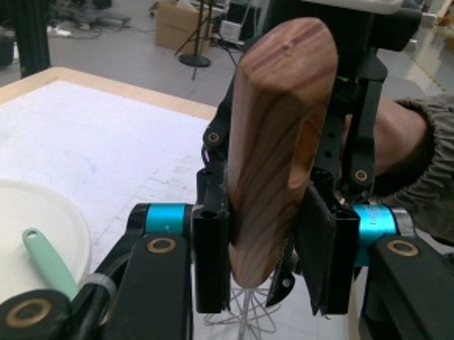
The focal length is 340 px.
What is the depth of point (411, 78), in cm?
329.0
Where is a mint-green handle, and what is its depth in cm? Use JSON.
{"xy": [50, 265], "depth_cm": 26.2}
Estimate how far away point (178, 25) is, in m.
2.709
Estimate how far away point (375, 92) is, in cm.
15.8
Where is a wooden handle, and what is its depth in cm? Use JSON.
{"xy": [287, 66], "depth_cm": 6.6}
